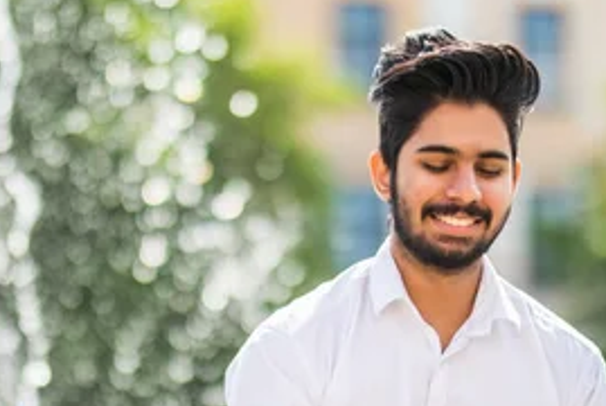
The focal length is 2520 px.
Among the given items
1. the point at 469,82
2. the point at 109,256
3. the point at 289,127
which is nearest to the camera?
the point at 469,82

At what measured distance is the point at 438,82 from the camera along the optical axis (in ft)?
12.2

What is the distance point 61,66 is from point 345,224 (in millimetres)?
11547

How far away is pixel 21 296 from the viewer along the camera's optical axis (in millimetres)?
18910

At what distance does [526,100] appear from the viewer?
148 inches

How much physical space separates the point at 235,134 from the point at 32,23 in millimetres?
4871

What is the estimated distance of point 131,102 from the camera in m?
19.2

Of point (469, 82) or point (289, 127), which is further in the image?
point (289, 127)

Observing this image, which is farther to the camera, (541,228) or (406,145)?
(541,228)

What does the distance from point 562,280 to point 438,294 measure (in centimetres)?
2601

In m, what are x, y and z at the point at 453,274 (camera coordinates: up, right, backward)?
(-0.11, 0.23, -3.81)

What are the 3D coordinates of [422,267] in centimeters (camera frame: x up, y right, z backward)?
(-10, 18, -381)

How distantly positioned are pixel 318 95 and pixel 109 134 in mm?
6962

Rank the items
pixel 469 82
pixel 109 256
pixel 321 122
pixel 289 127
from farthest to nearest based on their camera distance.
pixel 321 122, pixel 289 127, pixel 109 256, pixel 469 82

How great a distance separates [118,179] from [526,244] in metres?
13.2

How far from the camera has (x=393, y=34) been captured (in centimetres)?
3272

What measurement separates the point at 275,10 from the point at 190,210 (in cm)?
1289

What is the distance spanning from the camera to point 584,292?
27960 millimetres

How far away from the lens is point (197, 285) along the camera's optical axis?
18.6 metres

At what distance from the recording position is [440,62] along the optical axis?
146 inches

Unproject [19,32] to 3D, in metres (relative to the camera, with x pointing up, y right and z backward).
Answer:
(1.32, -2.20, -19.61)

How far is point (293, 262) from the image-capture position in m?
23.3
